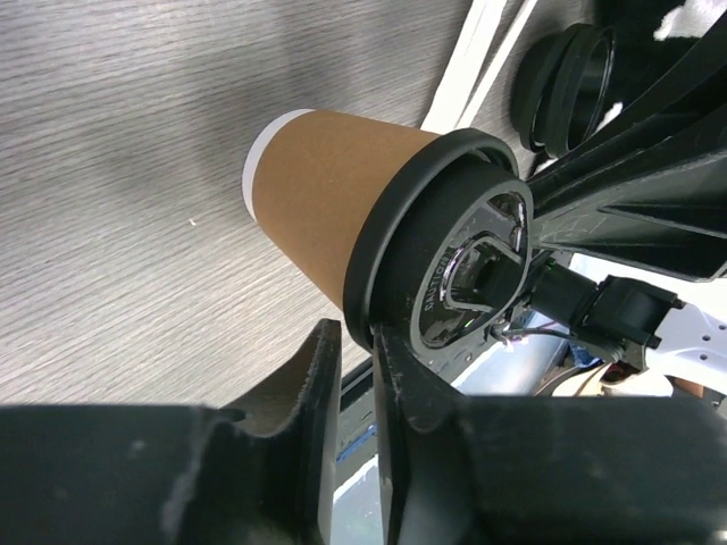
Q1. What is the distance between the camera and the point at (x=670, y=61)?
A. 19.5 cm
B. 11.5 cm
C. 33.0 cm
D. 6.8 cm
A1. C. 33.0 cm

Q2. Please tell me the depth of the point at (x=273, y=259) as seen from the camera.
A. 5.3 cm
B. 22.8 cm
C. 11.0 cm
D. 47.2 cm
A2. B. 22.8 cm

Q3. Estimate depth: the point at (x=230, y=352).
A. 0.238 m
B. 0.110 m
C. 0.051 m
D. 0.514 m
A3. A. 0.238 m

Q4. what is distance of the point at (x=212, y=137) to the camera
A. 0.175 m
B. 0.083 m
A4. A. 0.175 m

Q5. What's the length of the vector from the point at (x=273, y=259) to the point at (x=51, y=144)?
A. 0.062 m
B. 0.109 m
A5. B. 0.109 m

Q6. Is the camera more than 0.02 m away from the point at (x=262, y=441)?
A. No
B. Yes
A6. B. Yes

